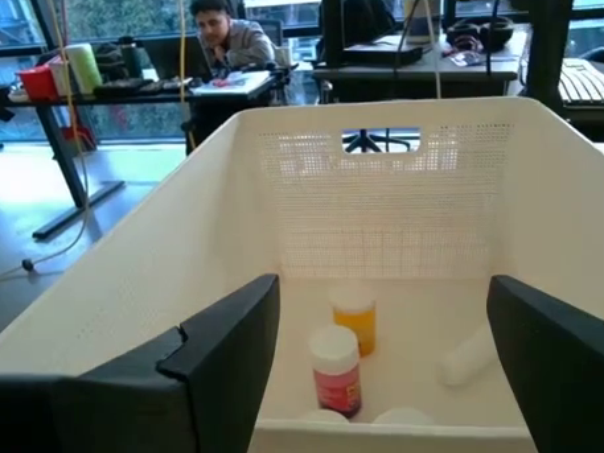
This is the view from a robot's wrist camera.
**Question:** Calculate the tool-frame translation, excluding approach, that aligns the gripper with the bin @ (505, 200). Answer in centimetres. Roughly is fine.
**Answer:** To center the bin @ (505, 200) on the tool axis, the gripper moves 16 cm to the right and 7 cm down.

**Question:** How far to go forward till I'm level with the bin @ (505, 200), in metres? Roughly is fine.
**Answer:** Close to 0.31 m.

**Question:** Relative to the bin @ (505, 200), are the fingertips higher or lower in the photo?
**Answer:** In the photo, the fingertips appear lower than the bin @ (505, 200).

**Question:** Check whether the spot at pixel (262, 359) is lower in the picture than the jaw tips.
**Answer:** Yes.

